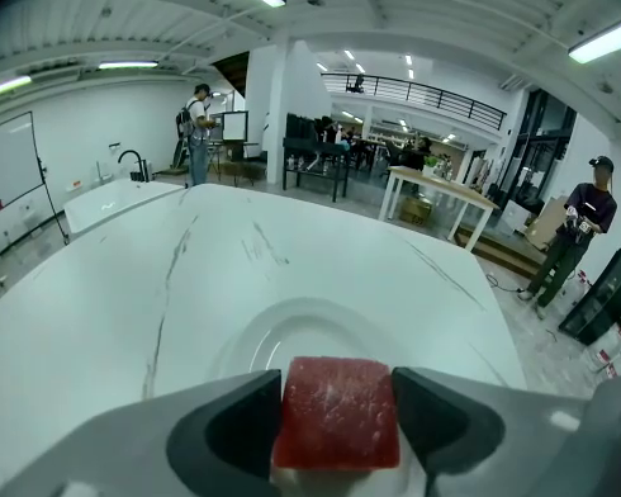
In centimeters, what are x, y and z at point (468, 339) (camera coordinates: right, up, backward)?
(16.2, -9.1, -14.2)

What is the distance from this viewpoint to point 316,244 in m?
0.279

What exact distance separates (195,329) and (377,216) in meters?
2.863

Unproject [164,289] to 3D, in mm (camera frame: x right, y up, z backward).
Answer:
(-159, -39, -180)

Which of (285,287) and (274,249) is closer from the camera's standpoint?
(285,287)

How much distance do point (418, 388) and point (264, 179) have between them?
4415mm

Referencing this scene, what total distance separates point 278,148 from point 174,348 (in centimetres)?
396.3

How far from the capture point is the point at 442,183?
1409mm

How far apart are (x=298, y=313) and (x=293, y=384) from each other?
0.248 feet

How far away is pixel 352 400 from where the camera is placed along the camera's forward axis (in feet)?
0.230

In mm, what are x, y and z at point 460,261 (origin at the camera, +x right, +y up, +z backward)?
(260, -17, -272)

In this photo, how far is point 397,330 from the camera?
0.156 m

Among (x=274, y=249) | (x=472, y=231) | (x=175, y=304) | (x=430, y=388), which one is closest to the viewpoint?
(x=430, y=388)

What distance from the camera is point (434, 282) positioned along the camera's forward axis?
22.1cm

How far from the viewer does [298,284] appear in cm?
20.3

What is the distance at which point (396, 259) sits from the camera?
261mm

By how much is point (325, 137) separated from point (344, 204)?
1.272 m

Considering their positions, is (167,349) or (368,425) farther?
(167,349)

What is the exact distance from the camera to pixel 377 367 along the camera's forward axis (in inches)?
2.98

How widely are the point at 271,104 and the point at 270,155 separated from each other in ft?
3.109

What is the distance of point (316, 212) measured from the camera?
38.1cm

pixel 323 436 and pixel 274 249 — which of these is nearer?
pixel 323 436

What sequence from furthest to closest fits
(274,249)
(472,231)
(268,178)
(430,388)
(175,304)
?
(268,178) > (472,231) > (274,249) > (175,304) > (430,388)
